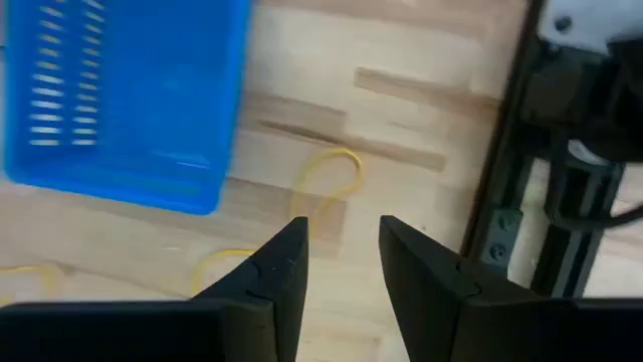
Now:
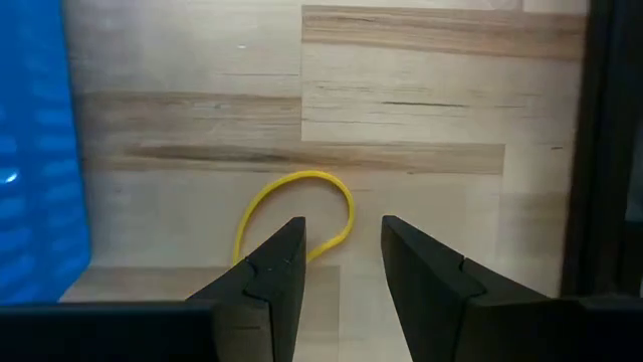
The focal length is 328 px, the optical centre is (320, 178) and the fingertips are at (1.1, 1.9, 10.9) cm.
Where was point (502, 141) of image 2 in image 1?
[445, 155]
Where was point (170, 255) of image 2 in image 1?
[266, 180]
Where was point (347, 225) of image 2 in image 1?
[356, 181]
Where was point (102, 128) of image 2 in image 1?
[247, 107]
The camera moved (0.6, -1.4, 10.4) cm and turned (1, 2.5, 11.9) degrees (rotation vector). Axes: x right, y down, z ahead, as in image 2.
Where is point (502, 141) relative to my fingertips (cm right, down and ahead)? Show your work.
Match in image 1: (445, 155)
Lens distortion: small
With the camera's turn undone = (445, 155) rotated by (-1, -2.5, -11.9) degrees = (422, 138)
Parallax in x = 422 − 502 = -80 px
Pixels from centre = 422 − 320 = 102 px
Depth = (focal length × move right − pixels from centre × move ahead) ÷ parallax = (328 × 0.6 − 102 × 10.4) ÷ (-80) = (196.8 − 1060.8) ÷ (-80) = -864 ÷ (-80) = 10.8 cm
Right of the camera = (x − centre x) × depth ÷ focal length = (502 − 320) × 10.8 ÷ 328 = 6.0 cm
Down from the camera = (y − centre y) × depth ÷ focal length = (141 − 178) × 10.8 ÷ 328 = -1.2 cm
Offset = (right, down, depth) − fingertips = (6.0, -1.2, 10.8) − (1.1, 1.9, 10.9) = (4.9, -3.1, -0.1) cm
Between the fingers? no
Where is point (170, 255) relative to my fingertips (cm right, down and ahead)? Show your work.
Match in image 1: (266, 180)
Lens distortion: small
With the camera's turn undone = (266, 180) rotated by (-1, -2.5, -11.9) degrees = (253, 198)
Parallax in x = 253 − 170 = 83 px
Pixels from centre = 253 − 320 = -67 px
Depth = (focal length × move right − pixels from centre × move ahead) ÷ parallax = (328 × 0.6 − (-67) × 10.4) ÷ 83 = (196.8 − (-696.8)) ÷ 83 = 893.6 ÷ 83 = 10.8 cm
Right of the camera = (x − centre x) × depth ÷ focal length = (170 − 320) × 10.8 ÷ 328 = -4.9 cm
Down from the camera = (y − centre y) × depth ÷ focal length = (255 − 178) × 10.8 ÷ 328 = 2.5 cm
Offset = (right, down, depth) − fingertips = (-4.9, 2.5, 10.8) − (1.1, 1.9, 10.9) = (-6.0, 0.6, -0.1) cm
Between the fingers? no
